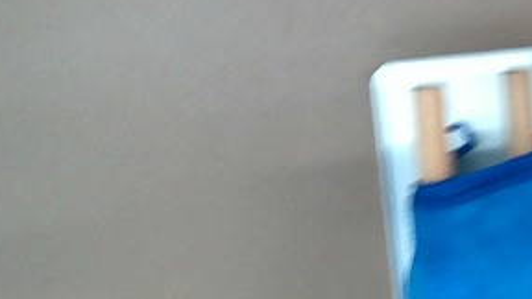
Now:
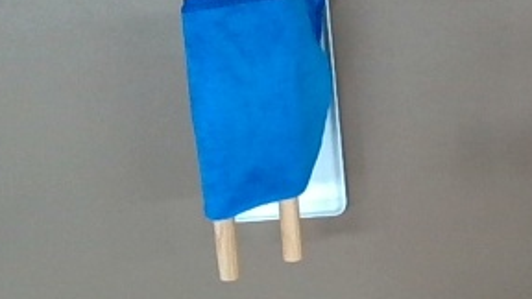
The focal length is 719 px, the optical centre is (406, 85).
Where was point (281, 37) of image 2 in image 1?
out of view
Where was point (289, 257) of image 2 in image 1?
out of view
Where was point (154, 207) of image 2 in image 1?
out of view
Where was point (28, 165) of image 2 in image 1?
out of view
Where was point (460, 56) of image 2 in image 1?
out of view
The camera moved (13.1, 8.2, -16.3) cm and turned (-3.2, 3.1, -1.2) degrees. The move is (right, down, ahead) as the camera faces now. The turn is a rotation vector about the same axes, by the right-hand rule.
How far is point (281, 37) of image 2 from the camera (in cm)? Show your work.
In image 1: out of view, so can't triangulate
Depth by eye ≈ 49.0 cm
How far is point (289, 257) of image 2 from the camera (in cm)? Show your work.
In image 1: out of view, so can't triangulate
Depth by eye ≈ 52.6 cm
